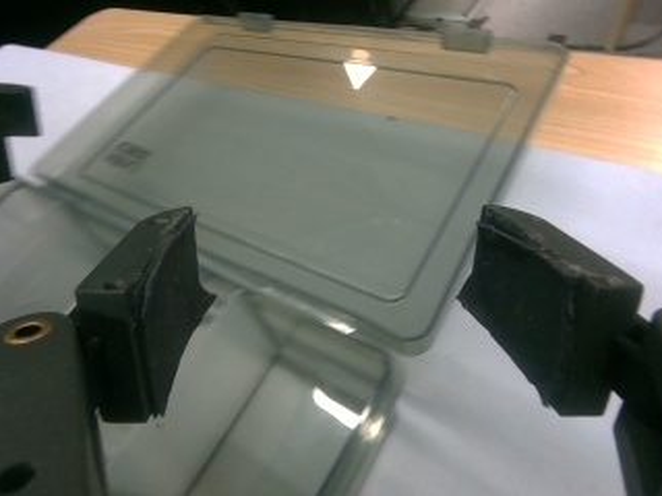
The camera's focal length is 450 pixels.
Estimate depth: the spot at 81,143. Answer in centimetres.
27.1
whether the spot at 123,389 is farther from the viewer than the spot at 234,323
No
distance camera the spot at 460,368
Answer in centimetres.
14.7
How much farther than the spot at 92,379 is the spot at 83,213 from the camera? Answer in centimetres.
10.9
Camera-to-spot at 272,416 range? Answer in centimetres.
14.8
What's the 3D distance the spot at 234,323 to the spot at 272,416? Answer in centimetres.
3.8
